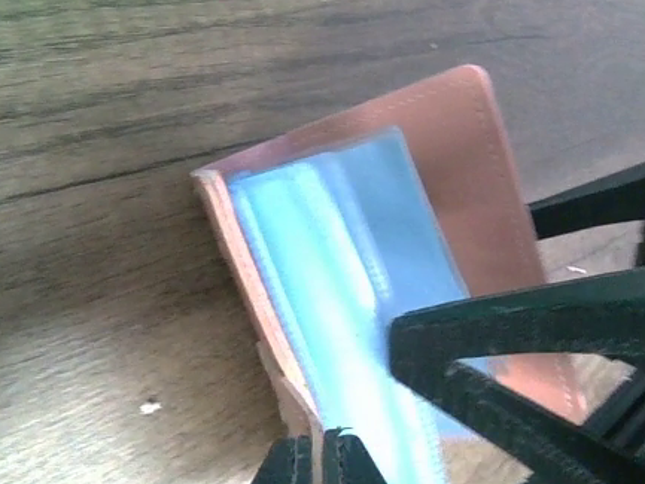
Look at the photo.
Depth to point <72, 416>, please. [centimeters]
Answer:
14.8 cm.
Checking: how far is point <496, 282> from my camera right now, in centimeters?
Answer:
15.3 cm.
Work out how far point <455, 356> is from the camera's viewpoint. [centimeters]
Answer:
12.2 cm.
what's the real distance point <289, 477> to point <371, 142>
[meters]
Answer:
0.080 m.
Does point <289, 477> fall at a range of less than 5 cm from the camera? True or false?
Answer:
False.
